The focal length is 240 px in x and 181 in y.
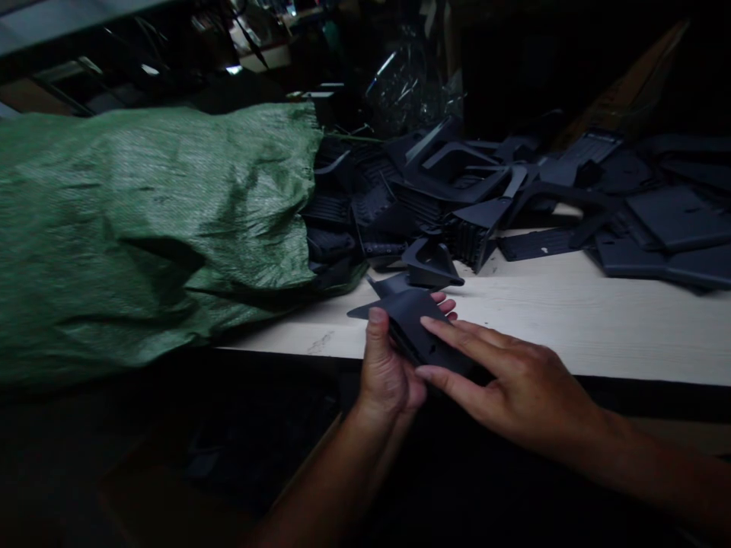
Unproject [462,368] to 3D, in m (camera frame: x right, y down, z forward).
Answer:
(0.094, 0.122, 0.222)

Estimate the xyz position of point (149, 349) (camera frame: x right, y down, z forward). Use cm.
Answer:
(-32.2, 15.2, 42.1)

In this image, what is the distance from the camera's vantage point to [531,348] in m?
0.18

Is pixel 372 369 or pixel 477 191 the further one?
pixel 477 191

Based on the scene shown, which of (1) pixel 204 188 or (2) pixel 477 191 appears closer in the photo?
(1) pixel 204 188

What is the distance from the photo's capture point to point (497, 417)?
16.5cm

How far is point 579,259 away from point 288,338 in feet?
1.72

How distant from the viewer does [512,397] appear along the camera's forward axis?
16.2cm

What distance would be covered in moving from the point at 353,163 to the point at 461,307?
1.224 feet

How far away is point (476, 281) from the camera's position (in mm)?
397

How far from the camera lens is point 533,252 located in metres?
0.39

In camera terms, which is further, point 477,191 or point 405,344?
point 477,191

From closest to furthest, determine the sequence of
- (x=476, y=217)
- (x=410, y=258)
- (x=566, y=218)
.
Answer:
(x=476, y=217)
(x=410, y=258)
(x=566, y=218)

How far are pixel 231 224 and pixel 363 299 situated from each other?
0.798ft

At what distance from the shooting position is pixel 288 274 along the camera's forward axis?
339 mm

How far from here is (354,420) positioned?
0.23 meters

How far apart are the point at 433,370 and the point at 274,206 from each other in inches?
12.67

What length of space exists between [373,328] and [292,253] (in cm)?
20.4

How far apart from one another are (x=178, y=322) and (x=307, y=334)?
0.640 feet

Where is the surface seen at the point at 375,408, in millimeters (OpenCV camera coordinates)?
(10, 162, 220)

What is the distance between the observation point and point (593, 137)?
38.3cm

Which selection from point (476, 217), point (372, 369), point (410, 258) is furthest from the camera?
point (410, 258)

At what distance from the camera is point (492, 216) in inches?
11.73
